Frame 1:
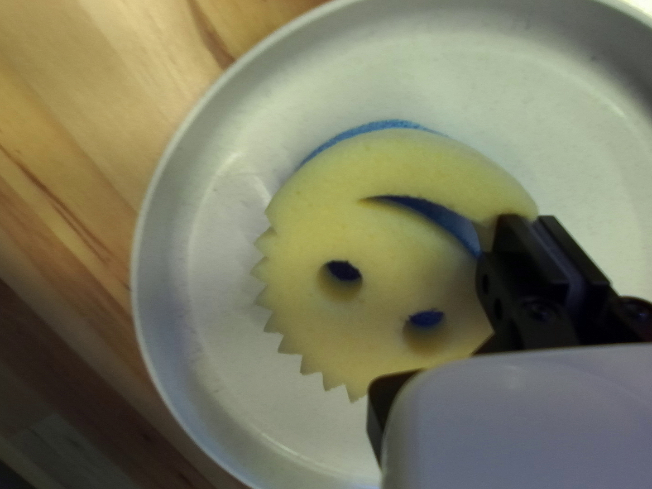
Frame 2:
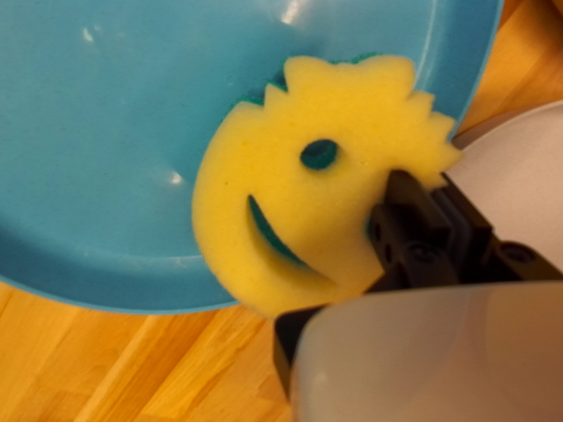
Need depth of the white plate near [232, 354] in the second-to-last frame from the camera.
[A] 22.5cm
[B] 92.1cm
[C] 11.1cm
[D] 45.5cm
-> [A] 22.5cm
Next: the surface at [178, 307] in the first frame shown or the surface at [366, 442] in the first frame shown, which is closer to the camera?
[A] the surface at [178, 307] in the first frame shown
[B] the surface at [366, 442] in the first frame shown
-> [A] the surface at [178, 307] in the first frame shown
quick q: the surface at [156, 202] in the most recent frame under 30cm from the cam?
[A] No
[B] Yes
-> [B] Yes
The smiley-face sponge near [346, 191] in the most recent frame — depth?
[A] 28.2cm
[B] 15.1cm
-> [B] 15.1cm
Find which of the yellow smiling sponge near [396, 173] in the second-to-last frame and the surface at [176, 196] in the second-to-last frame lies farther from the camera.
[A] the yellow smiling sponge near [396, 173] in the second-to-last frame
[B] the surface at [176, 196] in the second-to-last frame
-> [B] the surface at [176, 196] in the second-to-last frame
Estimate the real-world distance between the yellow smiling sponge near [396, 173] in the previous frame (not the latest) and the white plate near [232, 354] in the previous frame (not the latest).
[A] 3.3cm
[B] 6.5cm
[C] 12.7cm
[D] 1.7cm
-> [C] 12.7cm
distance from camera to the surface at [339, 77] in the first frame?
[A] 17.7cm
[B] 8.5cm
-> [A] 17.7cm
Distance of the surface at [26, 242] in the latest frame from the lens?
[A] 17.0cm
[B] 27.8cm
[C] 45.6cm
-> [A] 17.0cm
